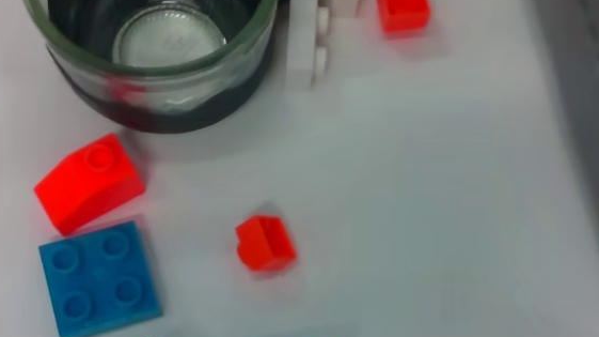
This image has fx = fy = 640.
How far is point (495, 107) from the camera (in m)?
0.234
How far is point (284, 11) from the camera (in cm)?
24.1
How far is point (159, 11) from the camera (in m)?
0.238
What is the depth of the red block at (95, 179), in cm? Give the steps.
Physical span: about 3.1 cm
Edges: (44, 208), (130, 160)
Apparent span = sqrt((130 - 44)^2 + (208 - 160)^2) = 98 px
Distance from the camera = focal length * physical span / apparent span = 640 * 3.1 / 98 = 20.2 cm
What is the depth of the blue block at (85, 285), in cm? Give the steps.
Physical span: about 3.1 cm
Edges: (50, 296), (147, 267)
Apparent span = sqrt((147 - 50)^2 + (296 - 267)^2) = 101 px
Distance from the camera = focal length * physical span / apparent span = 640 * 3.1 / 101 = 19.6 cm
